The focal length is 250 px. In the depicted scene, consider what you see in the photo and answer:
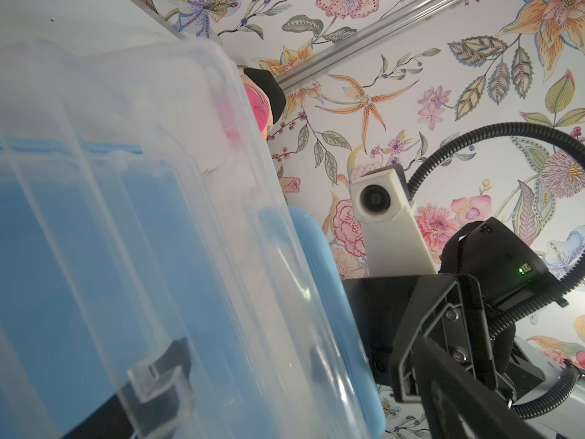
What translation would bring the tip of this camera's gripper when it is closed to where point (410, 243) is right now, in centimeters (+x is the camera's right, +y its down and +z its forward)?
(8.5, -3.2, 8.6)

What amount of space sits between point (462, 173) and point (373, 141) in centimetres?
22.8

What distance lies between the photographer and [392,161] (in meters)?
0.629

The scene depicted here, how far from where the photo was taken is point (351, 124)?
25.70 inches

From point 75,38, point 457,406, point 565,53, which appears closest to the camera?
point 457,406

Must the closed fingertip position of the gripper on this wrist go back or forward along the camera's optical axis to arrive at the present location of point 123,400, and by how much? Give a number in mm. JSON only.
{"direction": "back", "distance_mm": 27}

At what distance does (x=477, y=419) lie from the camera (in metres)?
0.062

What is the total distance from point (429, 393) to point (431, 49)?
0.730m

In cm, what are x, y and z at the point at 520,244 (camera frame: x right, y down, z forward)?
(18.3, 1.9, 19.0)

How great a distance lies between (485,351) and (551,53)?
0.716 m

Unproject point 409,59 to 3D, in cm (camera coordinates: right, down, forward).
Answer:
(29.5, -37.5, 59.7)

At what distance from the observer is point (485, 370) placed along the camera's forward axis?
147 millimetres

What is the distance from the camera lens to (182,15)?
41.4cm

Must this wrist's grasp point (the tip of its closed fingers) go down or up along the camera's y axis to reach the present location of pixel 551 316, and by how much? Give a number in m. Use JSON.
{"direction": "down", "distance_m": 0.165}

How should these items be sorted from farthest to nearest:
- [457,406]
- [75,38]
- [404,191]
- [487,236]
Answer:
[75,38] → [487,236] → [404,191] → [457,406]

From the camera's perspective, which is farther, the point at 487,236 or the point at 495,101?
the point at 495,101

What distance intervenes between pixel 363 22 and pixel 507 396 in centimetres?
68.8

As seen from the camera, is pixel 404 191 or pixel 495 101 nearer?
pixel 404 191

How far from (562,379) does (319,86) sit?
68.4 cm

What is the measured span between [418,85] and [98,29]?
2.067 ft

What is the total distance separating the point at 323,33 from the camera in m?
0.565

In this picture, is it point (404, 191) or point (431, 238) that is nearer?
point (404, 191)

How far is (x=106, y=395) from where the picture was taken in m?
0.118

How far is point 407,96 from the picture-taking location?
605mm

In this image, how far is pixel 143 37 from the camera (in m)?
0.327

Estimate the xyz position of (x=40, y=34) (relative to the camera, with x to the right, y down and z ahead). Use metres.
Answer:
(-0.211, -0.145, 0.212)

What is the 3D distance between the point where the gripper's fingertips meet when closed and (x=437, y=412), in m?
0.048
